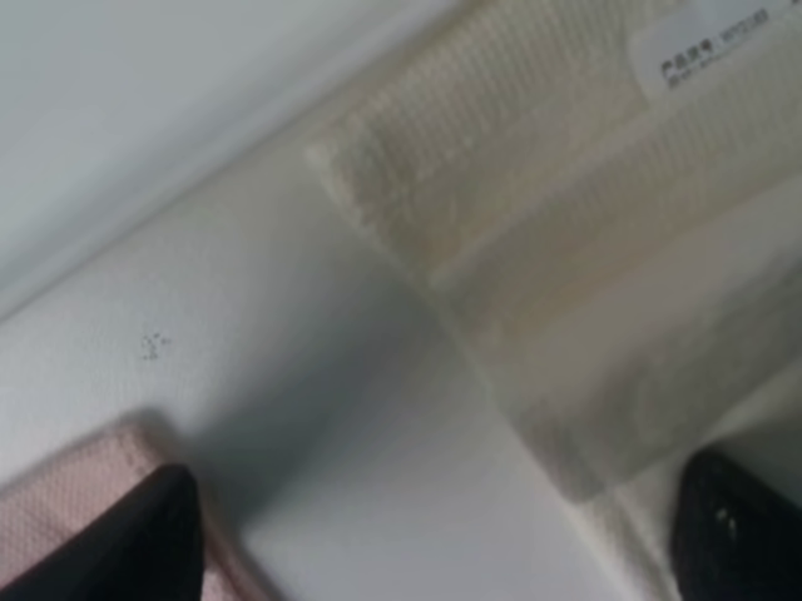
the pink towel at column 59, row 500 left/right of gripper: left
